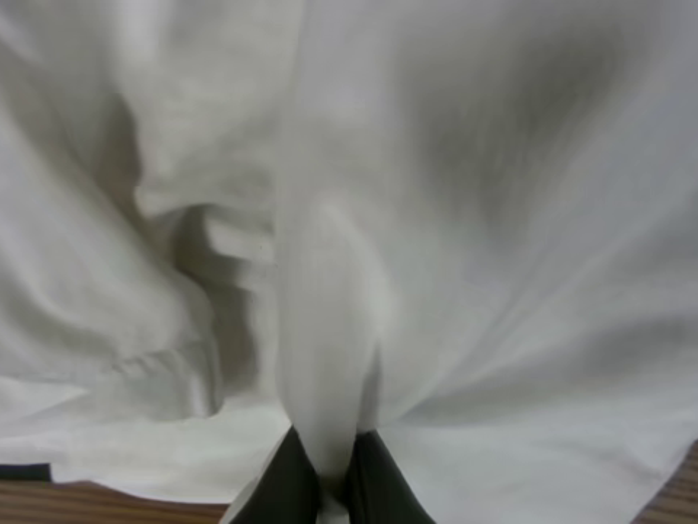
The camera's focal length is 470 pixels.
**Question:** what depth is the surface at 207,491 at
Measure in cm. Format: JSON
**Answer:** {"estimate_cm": 16.7}

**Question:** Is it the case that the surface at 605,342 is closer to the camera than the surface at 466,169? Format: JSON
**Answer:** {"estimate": false}

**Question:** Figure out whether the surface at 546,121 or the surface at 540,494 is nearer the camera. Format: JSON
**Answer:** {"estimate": "surface at 546,121"}

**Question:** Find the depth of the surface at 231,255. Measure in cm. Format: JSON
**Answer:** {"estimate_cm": 12.8}

